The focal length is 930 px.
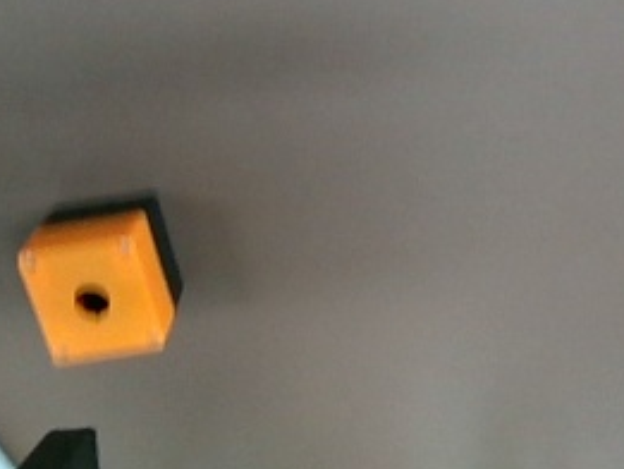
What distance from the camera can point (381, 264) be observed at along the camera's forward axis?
64.7cm

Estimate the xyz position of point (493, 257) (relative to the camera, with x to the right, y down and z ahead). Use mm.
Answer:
(126, 16, 637)

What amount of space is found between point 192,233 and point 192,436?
0.174 m

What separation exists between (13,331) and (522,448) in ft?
1.253

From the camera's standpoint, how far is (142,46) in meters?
0.583

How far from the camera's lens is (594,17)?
1.794 feet

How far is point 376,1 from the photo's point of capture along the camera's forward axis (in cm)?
55.5

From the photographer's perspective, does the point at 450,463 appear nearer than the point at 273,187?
No

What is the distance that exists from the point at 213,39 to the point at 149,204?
121 millimetres

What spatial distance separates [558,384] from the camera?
0.685 meters

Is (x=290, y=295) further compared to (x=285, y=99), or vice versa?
(x=290, y=295)

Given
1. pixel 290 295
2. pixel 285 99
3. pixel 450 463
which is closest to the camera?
pixel 285 99

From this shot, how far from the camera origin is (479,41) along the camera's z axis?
562 mm

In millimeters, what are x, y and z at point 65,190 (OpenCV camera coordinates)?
(-161, -31, 638)

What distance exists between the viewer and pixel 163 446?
2.427 feet

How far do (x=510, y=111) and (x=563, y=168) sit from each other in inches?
2.18

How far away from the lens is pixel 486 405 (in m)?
0.700

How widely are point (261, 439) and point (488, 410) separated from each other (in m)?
0.171

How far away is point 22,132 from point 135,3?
11.8 centimetres

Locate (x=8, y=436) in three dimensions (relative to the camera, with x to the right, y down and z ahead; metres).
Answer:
(-0.221, 0.146, 0.745)

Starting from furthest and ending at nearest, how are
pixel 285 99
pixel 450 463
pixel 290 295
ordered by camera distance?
pixel 450 463, pixel 290 295, pixel 285 99

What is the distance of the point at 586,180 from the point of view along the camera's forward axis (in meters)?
0.602
